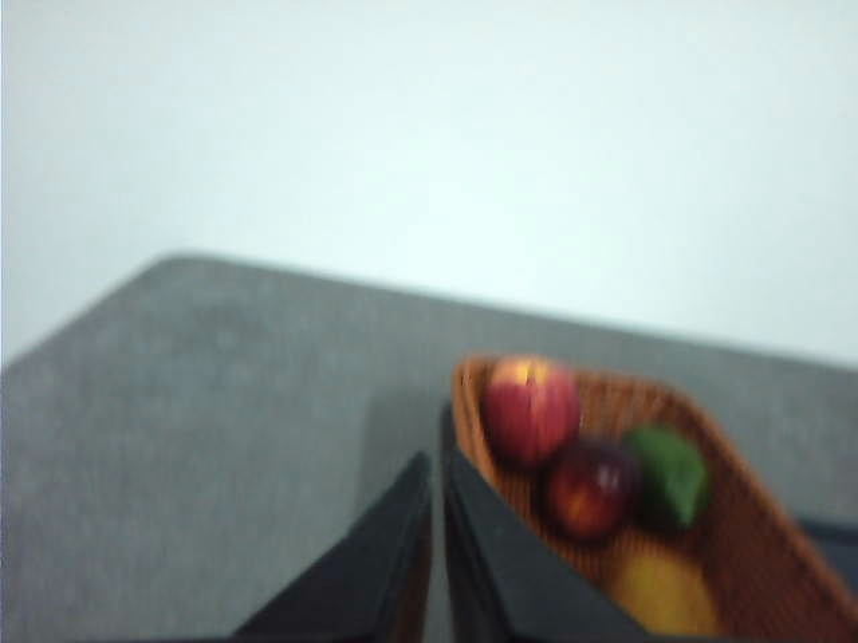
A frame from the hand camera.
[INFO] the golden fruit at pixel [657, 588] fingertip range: 8.7 inches
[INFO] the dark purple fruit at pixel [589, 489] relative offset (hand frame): 3.4 inches to the right / 5.8 inches down / 7.8 inches forward
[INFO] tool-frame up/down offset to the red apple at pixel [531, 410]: 5.0 inches down
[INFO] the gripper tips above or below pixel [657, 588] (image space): above
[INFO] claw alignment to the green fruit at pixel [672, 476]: 5.8 inches to the right / 6.1 inches down
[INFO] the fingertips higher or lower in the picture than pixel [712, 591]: higher
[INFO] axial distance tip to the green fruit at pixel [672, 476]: 8.8 inches
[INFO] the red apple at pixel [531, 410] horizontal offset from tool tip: 2.4 inches to the right
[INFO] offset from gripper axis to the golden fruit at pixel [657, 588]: 4.1 inches to the right / 5.9 inches down
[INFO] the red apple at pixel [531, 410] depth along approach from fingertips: 10.1 inches
